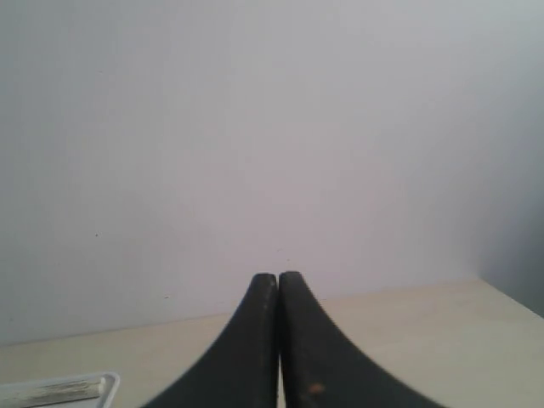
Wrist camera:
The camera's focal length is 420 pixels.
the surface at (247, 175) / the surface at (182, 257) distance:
180 mm
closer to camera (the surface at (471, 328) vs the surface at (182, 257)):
the surface at (471, 328)
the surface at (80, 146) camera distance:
637 mm
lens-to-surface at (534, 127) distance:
692 mm
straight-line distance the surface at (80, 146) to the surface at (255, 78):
284 mm
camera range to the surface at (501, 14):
637 mm
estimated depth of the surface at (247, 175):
672 mm
